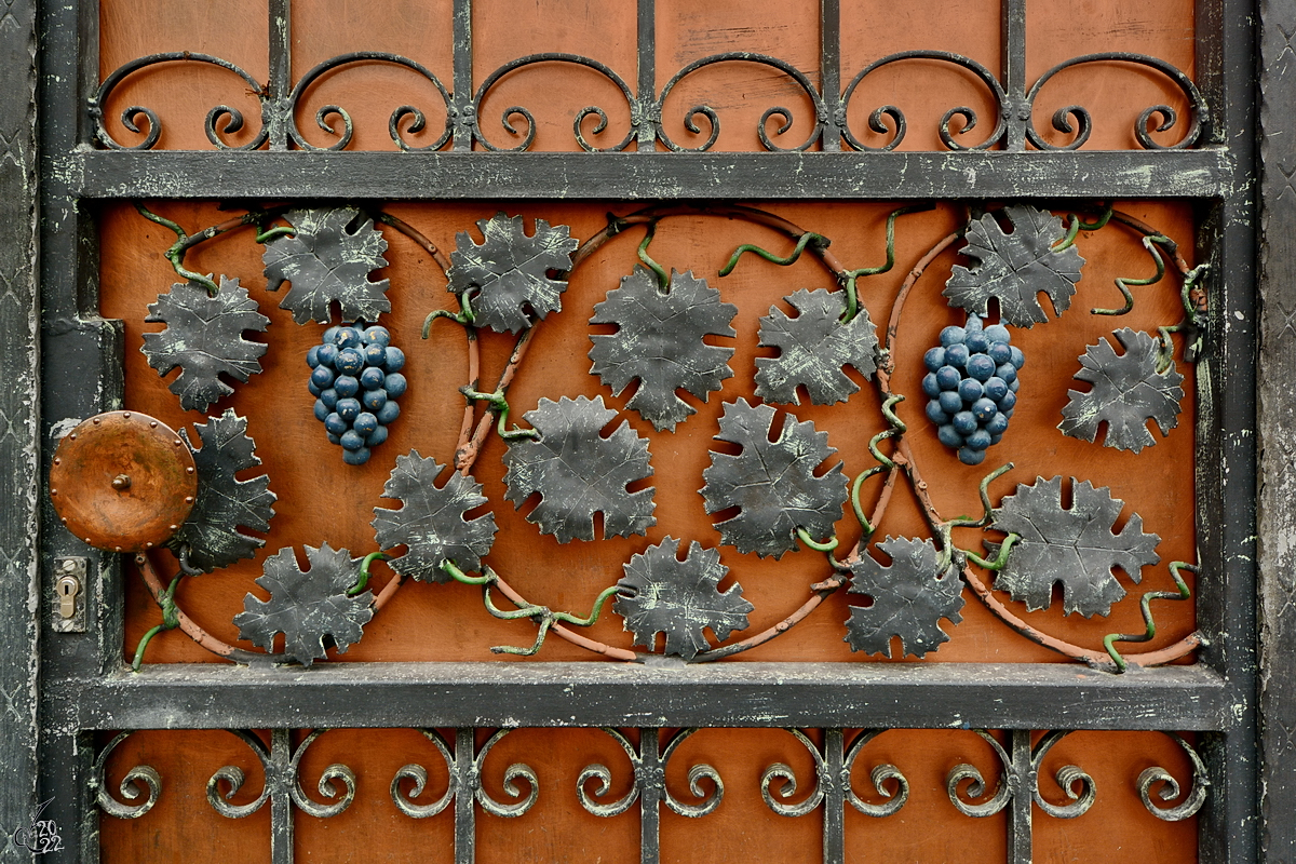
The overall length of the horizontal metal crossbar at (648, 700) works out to 91.6cm.
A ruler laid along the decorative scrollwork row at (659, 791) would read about 88.7cm.
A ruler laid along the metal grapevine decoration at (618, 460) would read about 86.7cm.
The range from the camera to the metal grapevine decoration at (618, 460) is 68.8cm.
